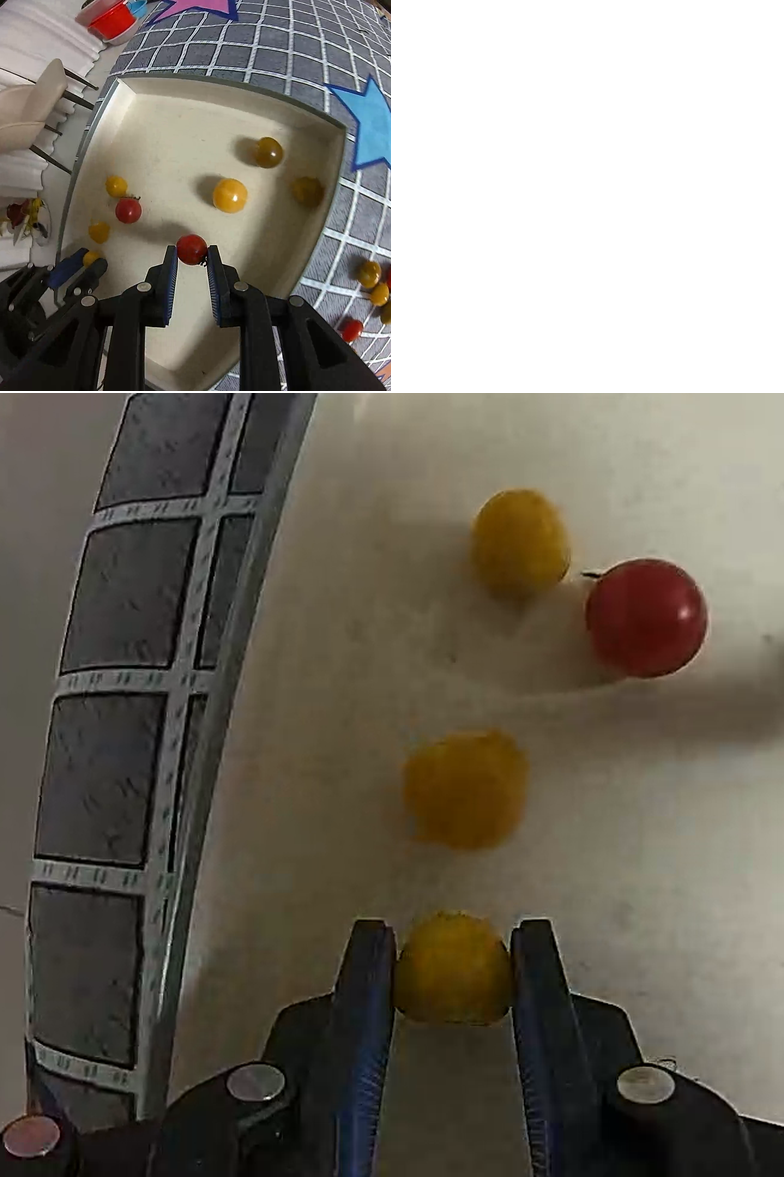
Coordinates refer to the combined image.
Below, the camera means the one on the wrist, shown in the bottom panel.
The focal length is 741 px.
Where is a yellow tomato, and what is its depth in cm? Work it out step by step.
Position in the image: (454, 982)
Edges: (450, 1024), (456, 909)
Size in pixels = √((456 - 450)² + (1024 - 909)²) = 115 px
Actual size ≈ 1.9 cm
Depth = focal length × actual size / size in pixels = 741 × 1.9 / 115 = 12.2 cm
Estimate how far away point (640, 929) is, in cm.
13.2
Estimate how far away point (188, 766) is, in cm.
14.7
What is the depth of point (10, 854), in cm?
71.5
